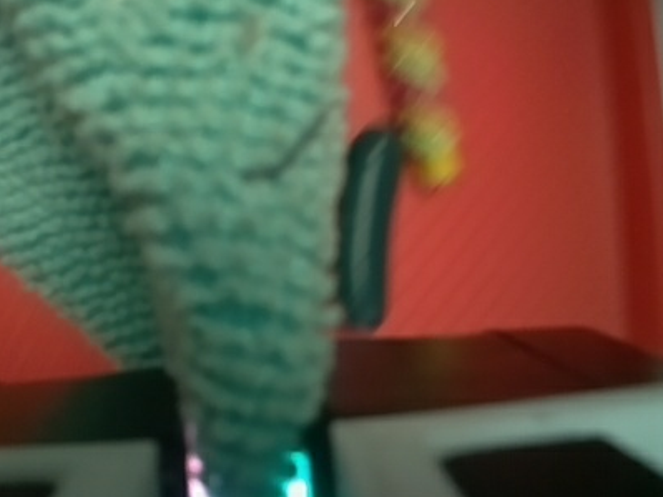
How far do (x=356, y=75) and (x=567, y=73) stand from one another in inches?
3.40

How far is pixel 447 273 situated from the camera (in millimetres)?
210

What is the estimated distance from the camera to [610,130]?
0.740 ft

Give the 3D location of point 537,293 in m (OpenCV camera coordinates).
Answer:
(0.078, 0.017, 0.219)

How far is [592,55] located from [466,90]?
0.058 m

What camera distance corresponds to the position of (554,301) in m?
0.221

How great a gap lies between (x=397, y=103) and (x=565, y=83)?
0.071 metres

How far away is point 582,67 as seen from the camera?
0.222 meters

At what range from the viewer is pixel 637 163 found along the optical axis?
0.747 feet

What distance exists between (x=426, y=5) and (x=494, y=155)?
6.1cm

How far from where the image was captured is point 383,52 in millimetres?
201

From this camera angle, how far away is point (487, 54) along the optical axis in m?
0.210

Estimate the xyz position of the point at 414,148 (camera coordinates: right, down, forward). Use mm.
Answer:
(30, -36, 200)

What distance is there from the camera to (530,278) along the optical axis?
219mm

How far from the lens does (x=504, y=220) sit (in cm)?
21.5

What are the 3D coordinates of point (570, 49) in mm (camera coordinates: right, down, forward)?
(94, -78, 221)
